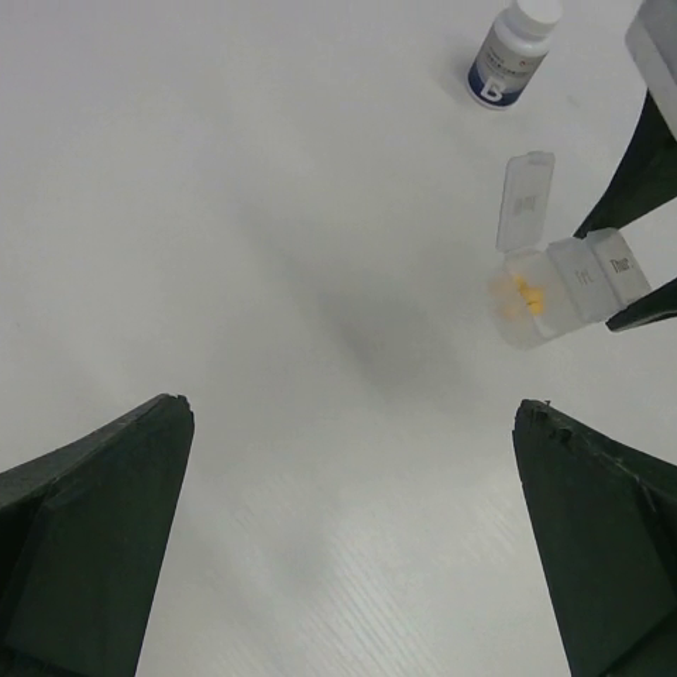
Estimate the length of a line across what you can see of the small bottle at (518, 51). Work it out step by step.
Actual size ≈ 4.6 cm
Edge pixels: (488, 36), (539, 62)
Apparent size = √((539 − 488)² + (62 − 36)²) = 57 px
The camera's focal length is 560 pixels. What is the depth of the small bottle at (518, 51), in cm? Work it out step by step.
Depth = focal length × actual size / apparent size = 560 × 4.6 / 57 = 45.2 cm
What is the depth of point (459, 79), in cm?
49.0
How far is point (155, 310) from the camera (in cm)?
36.1
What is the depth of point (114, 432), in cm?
11.4
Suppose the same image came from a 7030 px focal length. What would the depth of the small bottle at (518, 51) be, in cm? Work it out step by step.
Depth = focal length × actual size / apparent size = 7030 × 4.6 / 57 = 567.3 cm
